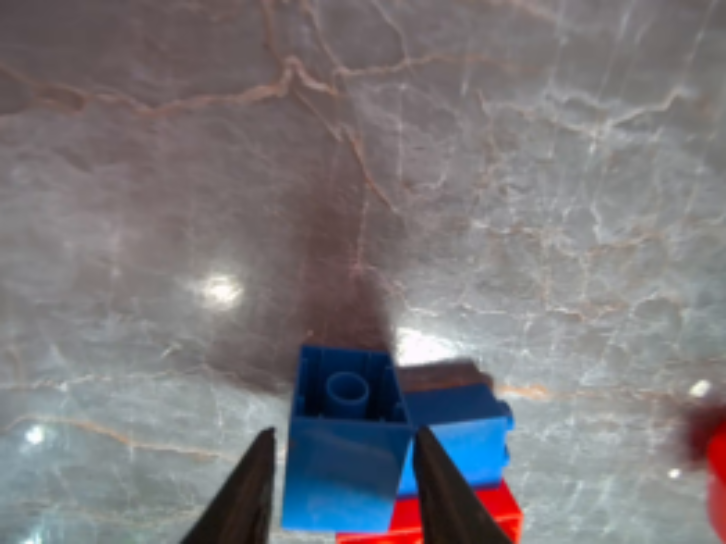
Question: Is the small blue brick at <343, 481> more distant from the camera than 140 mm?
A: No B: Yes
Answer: A: No

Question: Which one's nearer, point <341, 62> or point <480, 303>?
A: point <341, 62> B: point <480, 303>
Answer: A: point <341, 62>

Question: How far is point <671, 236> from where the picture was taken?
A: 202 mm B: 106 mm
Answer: B: 106 mm

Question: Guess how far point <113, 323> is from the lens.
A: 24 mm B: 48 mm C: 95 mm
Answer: C: 95 mm

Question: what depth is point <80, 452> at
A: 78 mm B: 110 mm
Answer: B: 110 mm

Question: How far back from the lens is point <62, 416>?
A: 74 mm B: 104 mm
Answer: B: 104 mm

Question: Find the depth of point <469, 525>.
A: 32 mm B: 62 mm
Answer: B: 62 mm

